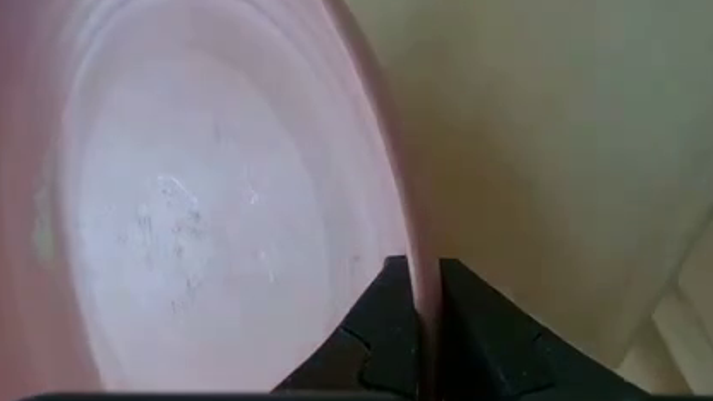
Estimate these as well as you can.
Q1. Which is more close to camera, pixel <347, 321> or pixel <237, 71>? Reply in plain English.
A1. Pixel <347, 321> is in front.

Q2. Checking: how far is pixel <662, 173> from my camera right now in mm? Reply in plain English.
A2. It's roughly 135 millimetres from the lens.

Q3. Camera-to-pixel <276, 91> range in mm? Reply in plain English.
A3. Around 143 millimetres.

